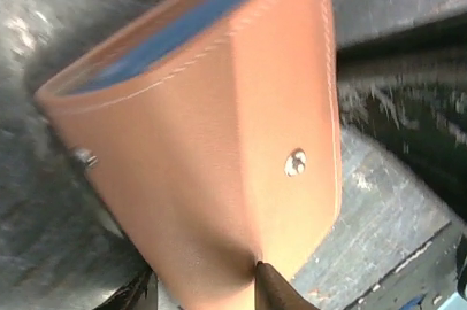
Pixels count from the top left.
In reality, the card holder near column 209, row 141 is 7.6 cm wide.
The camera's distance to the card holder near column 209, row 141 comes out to 11.2 cm.
